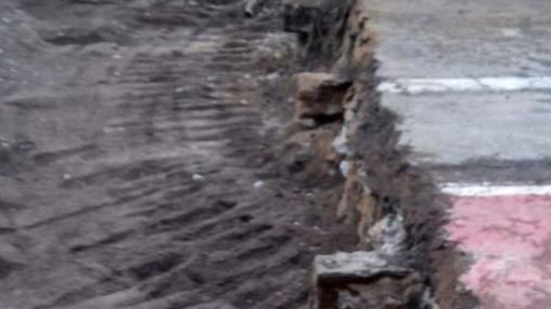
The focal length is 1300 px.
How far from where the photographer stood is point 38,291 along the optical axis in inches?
212

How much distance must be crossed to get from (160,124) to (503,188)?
2.61 metres

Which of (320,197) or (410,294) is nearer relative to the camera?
(410,294)

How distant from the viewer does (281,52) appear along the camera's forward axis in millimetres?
7836

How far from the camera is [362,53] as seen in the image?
6.46m

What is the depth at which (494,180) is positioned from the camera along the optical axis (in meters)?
4.94

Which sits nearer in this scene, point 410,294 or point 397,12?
point 410,294

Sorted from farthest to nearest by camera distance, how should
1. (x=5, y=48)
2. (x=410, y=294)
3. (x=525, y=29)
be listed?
(x=5, y=48)
(x=525, y=29)
(x=410, y=294)

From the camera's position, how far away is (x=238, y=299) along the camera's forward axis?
17.5ft

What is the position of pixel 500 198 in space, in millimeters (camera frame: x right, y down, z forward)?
(817, 161, 4791)

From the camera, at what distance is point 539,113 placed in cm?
558

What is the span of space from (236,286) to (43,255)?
2.94 ft

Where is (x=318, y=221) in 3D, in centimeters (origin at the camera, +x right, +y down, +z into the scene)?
(20, 30, 593)

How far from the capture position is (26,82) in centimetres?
752

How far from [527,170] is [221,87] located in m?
2.81

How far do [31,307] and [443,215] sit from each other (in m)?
1.75

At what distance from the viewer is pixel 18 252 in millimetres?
5697

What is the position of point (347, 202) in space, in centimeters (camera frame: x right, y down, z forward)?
(33, 22, 593)

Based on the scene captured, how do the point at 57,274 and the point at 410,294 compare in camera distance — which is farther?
the point at 57,274

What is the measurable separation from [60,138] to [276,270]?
183 cm

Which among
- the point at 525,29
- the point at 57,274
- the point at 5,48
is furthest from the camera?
the point at 5,48

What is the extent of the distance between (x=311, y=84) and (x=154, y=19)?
7.48ft

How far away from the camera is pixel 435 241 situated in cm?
458
